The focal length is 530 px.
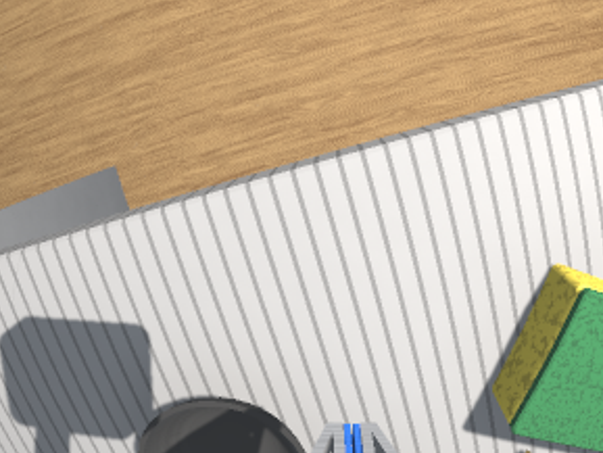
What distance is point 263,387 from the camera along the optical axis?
9.82 inches

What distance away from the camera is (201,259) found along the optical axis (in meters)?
0.235

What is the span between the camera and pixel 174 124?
1166mm

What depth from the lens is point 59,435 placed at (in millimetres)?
268

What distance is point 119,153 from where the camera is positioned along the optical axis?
3.908 feet

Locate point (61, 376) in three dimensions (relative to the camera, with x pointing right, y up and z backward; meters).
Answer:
(-0.127, -0.081, -0.257)

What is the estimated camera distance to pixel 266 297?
237mm

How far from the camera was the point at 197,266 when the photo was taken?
9.28 inches

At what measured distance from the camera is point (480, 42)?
107.9cm

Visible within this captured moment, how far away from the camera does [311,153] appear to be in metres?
1.165
